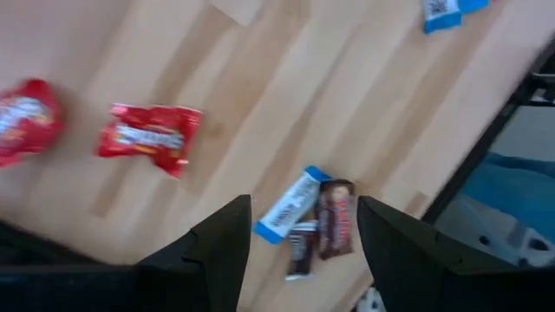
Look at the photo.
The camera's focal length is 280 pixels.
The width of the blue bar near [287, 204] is 3 centimetres.
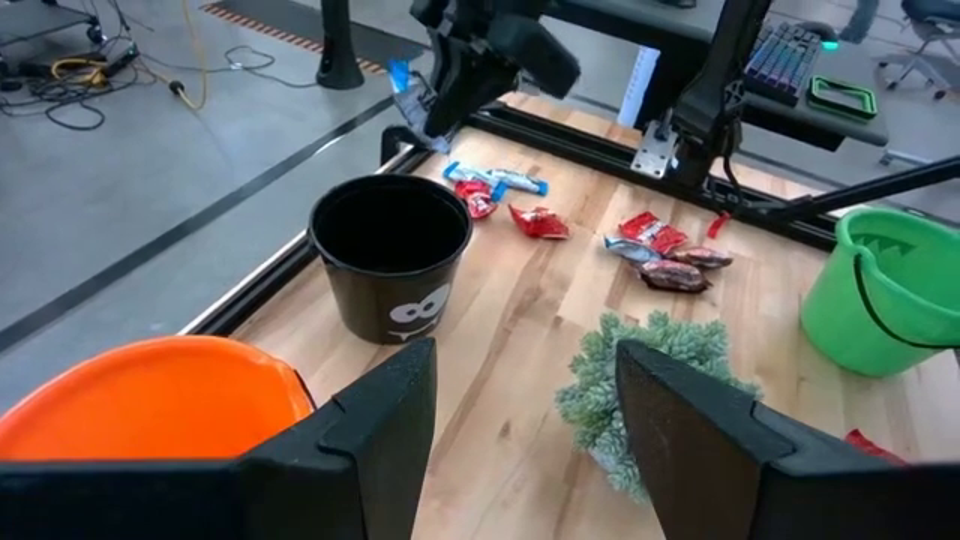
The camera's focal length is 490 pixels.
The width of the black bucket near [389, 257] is 14 centimetres.
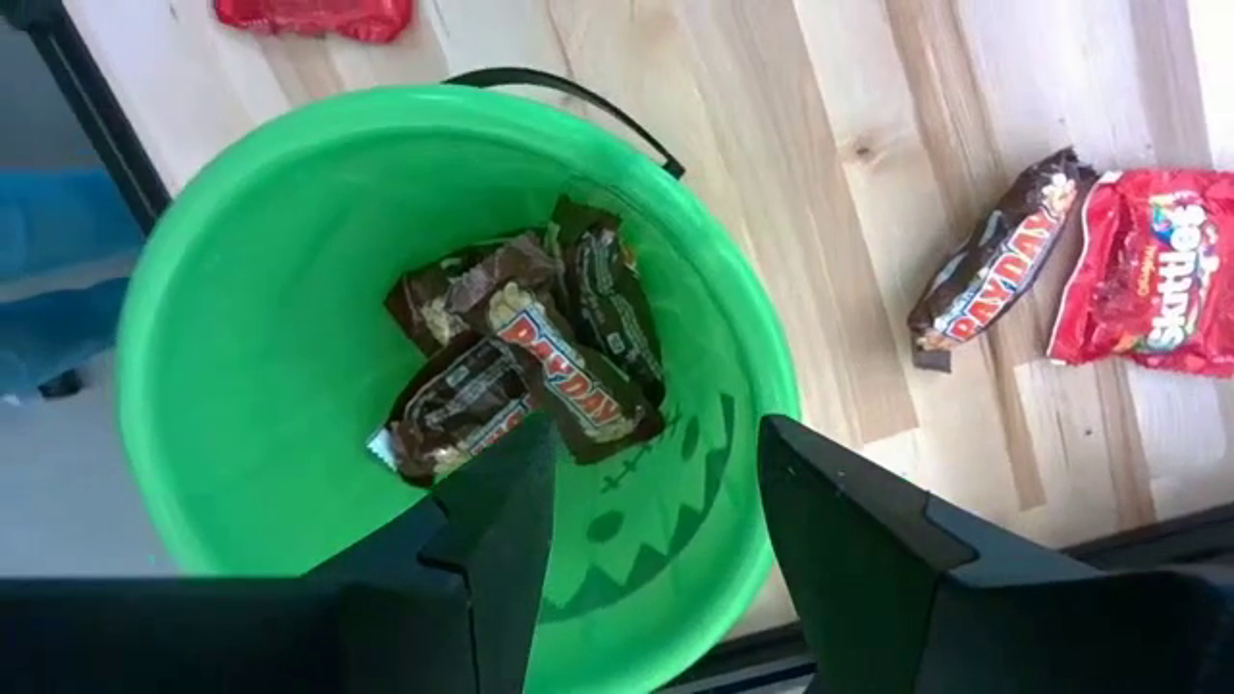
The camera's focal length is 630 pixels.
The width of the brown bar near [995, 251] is 3 centimetres.
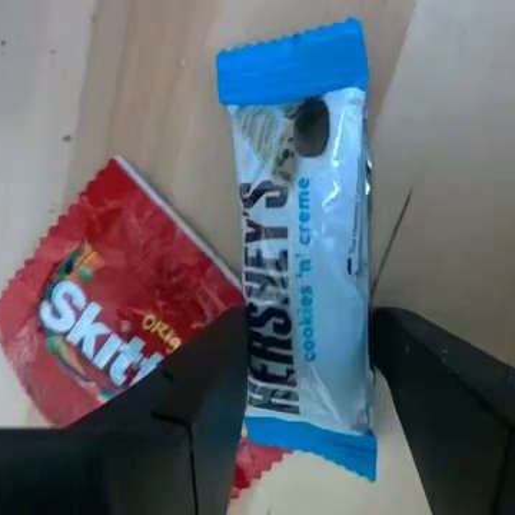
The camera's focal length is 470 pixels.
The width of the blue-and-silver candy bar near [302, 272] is 3 centimetres.
